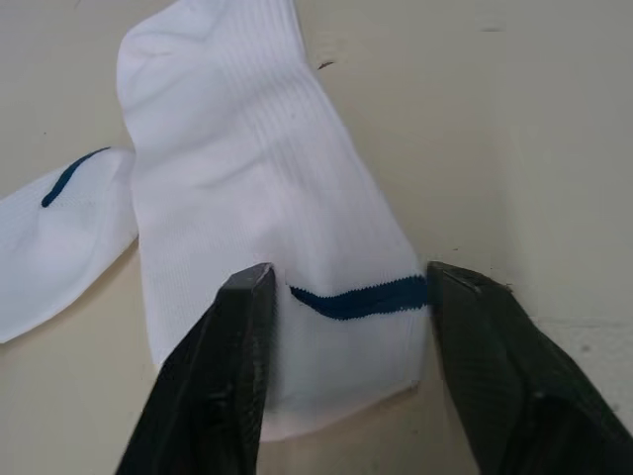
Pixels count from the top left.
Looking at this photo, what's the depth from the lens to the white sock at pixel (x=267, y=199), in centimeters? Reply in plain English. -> Seen from the camera, the white sock at pixel (x=267, y=199) lies at a depth of 11.0 cm.
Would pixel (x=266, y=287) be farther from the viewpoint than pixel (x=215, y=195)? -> no
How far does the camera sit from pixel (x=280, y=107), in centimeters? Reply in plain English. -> From the viewpoint of this photo, pixel (x=280, y=107) is 12.6 cm away.
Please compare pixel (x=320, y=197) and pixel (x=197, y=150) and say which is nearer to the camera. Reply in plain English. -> Measured from the camera, the closer of pixel (x=320, y=197) and pixel (x=197, y=150) is pixel (x=320, y=197).
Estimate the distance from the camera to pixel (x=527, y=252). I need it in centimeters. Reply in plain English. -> Relative to the camera, pixel (x=527, y=252) sits at a depth of 9.4 cm.
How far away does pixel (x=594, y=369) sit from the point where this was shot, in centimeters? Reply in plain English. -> The picture puts pixel (x=594, y=369) at a depth of 8.0 cm.
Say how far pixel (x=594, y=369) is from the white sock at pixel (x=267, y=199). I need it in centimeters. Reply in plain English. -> Between pixel (x=594, y=369) and the white sock at pixel (x=267, y=199), the distance is 8.6 cm.
